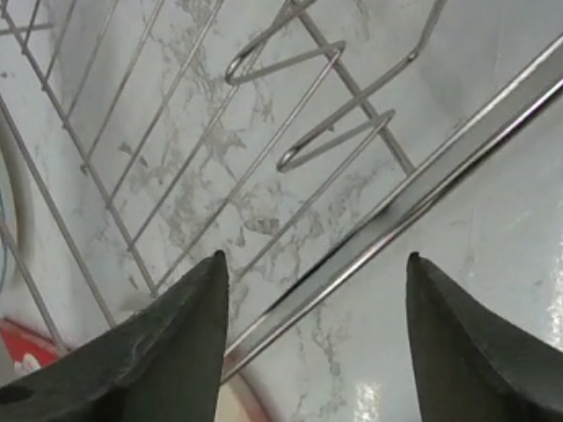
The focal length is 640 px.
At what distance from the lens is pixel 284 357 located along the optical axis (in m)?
0.332

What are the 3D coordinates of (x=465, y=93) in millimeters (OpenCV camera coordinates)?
(65, -42, 220)

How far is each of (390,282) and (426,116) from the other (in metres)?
0.073

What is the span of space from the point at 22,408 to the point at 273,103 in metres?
0.238

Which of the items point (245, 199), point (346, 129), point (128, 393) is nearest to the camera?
point (128, 393)

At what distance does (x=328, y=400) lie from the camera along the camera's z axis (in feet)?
1.030

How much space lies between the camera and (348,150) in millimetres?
267

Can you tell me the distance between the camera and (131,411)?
76 millimetres

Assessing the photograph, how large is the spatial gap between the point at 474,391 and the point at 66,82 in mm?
408

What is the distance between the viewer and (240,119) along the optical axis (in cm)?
31.4

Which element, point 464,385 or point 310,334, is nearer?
point 464,385

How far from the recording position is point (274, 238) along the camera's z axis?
0.307 m

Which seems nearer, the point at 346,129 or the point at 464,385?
the point at 464,385

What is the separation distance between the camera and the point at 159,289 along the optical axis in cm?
40.9

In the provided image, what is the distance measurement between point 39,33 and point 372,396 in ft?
1.100

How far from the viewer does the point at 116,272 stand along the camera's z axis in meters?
0.447

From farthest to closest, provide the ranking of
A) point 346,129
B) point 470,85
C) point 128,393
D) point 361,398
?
point 361,398 > point 346,129 > point 470,85 > point 128,393

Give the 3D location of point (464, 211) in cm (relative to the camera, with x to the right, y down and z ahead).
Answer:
(6.8, 0.0, 23.2)

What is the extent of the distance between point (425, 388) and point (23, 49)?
431 millimetres

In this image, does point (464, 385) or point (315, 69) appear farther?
point (315, 69)

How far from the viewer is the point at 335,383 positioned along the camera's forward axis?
0.308 m

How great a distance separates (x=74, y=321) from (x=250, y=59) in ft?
1.012

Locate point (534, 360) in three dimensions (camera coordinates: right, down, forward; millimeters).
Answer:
(34, 20, 84)
